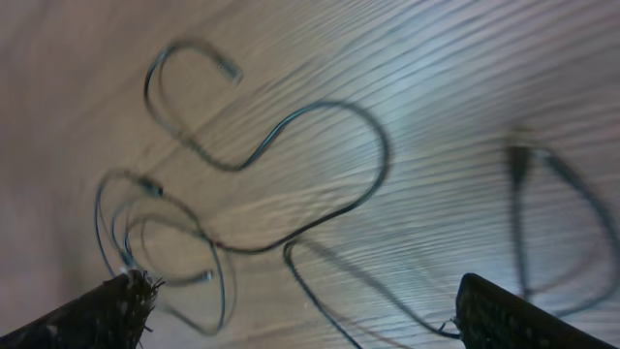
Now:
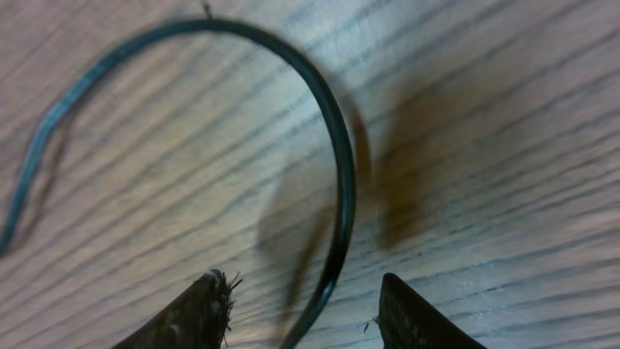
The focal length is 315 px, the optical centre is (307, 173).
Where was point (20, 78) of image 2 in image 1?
[247, 79]
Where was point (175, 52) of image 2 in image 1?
[308, 77]
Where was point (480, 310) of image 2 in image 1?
[405, 180]
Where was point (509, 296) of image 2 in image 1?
[415, 175]
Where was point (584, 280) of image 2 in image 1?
[439, 170]
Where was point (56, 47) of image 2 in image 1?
[264, 70]
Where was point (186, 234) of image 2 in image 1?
[301, 144]
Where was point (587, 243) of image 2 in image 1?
[440, 157]
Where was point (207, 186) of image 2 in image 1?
[312, 126]
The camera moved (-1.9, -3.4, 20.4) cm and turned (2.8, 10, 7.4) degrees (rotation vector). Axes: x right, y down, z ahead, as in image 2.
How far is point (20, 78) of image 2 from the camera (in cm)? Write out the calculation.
Match in image 1: (247, 79)
Lens distortion: small
With the camera's turn undone = (247, 79) rotated by (-2.8, -10, -7.4) degrees = (177, 103)
Disparity in x = 177 - 20 = 157 px
Pixels from centre = 177 - 307 = -130 px
Depth = (focal length * move right - pixels from centre * move ahead) / disparity = (315 * (-1.9) - (-130) * 20.4) / 157 = (-598.5 - (-2652)) / 157 = 2053.5 / 157 = 13.1 cm
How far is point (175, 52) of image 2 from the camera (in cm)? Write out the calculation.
Match in image 1: (308, 77)
Lens distortion: small
With the camera's turn undone = (308, 77) rotated by (-2.8, -10, -7.4) degrees = (241, 96)
Disparity in x = 241 - 175 = 66 px
Pixels from centre = 241 - 307 = -66 px
Depth = (focal length * move right - pixels from centre * move ahead) / disparity = (315 * (-1.9) - (-66) * 20.4) / 66 = (-598.5 - (-1346.4)) / 66 = 747.9 / 66 = 11.3 cm
